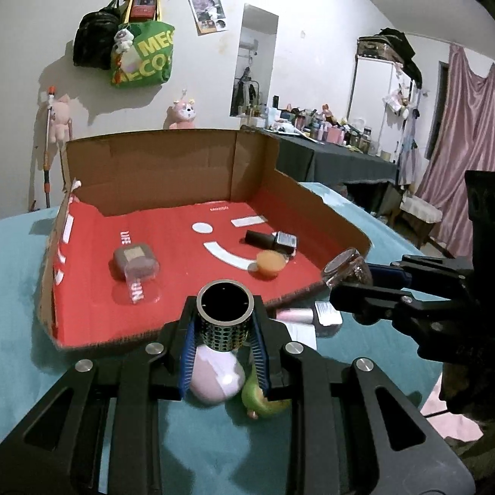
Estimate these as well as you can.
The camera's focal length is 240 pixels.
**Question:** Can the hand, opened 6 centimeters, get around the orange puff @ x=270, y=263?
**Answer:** yes

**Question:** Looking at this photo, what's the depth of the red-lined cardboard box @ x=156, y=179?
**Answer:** 36.8 centimeters

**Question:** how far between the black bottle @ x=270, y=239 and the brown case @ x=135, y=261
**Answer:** 18.5 centimeters

